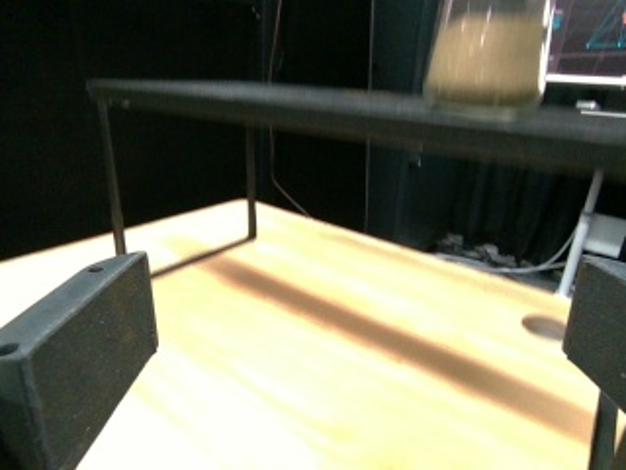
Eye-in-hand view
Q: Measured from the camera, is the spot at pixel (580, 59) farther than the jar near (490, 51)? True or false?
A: true
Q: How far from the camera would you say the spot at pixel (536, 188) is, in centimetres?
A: It's roughly 167.6 centimetres from the lens.
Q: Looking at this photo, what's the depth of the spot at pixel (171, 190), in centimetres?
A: 137.2 centimetres or so.
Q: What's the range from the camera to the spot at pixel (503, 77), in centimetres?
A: About 21.0 centimetres from the camera.
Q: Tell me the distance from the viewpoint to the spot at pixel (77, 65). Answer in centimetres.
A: 107.9 centimetres from the camera.
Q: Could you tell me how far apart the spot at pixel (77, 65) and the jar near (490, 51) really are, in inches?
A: About 45.6 inches, straight-line.
